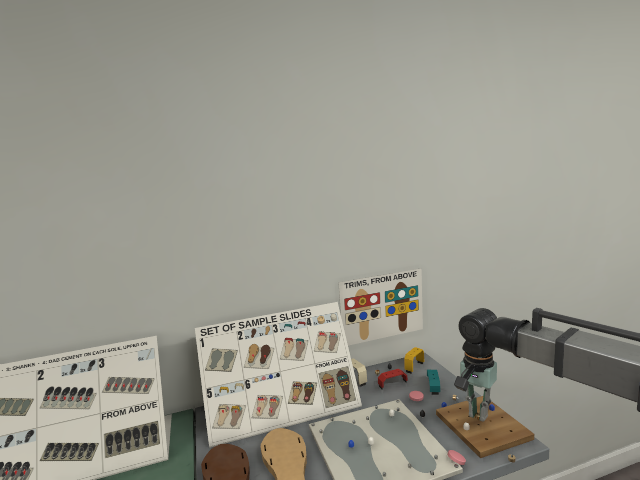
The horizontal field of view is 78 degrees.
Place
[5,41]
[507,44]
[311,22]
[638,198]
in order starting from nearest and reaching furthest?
[5,41], [311,22], [507,44], [638,198]

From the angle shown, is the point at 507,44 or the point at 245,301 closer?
the point at 245,301

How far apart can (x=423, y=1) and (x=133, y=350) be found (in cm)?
129.6

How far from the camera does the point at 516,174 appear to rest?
1.401m

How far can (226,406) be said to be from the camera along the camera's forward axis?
1.036m

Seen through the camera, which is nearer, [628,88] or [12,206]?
[12,206]

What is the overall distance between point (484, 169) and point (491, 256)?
315 mm

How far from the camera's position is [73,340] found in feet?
3.423

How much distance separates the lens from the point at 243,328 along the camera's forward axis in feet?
3.659

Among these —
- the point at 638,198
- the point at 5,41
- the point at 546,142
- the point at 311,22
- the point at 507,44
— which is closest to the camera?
the point at 5,41

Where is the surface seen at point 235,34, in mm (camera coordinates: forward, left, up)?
(1044, 224, 544)

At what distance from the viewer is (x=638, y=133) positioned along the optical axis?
5.090 ft

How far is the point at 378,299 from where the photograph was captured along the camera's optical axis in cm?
130.5

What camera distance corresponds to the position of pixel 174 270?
109.4 cm

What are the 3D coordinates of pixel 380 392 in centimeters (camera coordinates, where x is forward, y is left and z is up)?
(118.0, -18.1, -45.6)

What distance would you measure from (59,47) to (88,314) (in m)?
0.662

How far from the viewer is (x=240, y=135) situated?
1.090m

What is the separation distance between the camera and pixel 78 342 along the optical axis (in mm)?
1048

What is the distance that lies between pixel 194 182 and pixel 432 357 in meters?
1.006

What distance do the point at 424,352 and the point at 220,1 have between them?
125.6 centimetres

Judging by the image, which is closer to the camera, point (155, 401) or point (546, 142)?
point (155, 401)

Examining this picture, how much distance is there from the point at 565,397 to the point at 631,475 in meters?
0.582

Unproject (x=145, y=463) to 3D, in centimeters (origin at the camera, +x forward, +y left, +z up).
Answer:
(95.0, 42.0, -53.8)
